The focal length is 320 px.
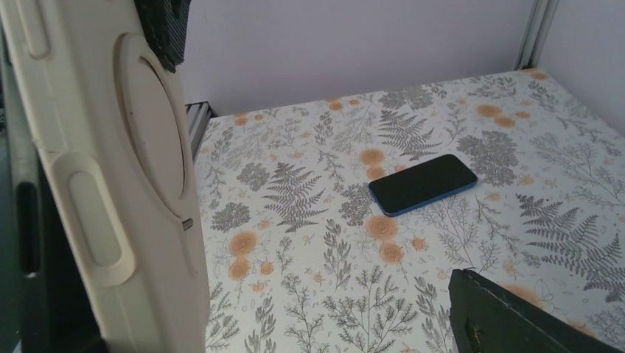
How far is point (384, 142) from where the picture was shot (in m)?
0.555

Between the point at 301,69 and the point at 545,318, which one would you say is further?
the point at 301,69

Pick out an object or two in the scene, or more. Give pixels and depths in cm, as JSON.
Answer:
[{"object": "dark phone", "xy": [424, 183], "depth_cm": 46.6}]

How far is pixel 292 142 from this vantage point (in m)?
0.597

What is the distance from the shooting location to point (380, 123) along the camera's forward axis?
595 mm

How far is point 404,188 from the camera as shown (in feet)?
1.524

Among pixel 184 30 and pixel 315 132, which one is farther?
pixel 315 132

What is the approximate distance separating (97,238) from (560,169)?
55.8 centimetres

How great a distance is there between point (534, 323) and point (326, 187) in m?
0.441

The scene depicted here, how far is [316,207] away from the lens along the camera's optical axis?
476 mm

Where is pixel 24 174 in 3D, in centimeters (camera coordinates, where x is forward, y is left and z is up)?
(6.1, 5.6, 0.1)

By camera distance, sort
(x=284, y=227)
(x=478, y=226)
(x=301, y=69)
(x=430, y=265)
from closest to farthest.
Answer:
(x=430, y=265) < (x=478, y=226) < (x=284, y=227) < (x=301, y=69)

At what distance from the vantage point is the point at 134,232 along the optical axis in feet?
0.211

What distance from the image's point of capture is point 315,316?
0.362 metres

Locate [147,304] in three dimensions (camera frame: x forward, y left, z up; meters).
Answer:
(0.065, 0.034, -0.026)

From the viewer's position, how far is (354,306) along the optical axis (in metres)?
0.363

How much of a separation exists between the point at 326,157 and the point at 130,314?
1.630ft

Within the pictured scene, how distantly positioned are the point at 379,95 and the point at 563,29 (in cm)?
35.3
